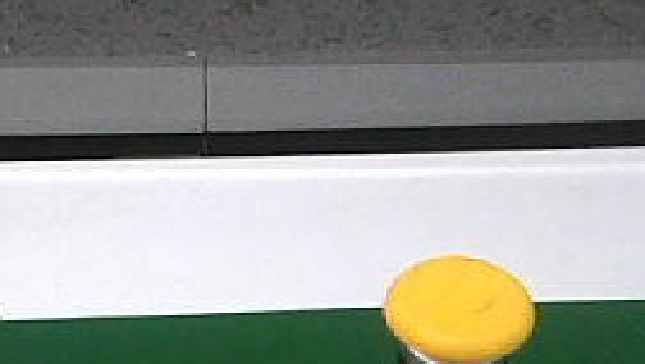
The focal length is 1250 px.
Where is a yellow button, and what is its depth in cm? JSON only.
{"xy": [459, 308], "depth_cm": 32.1}
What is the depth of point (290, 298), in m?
0.544
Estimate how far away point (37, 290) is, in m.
0.546
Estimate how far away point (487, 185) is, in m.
0.604
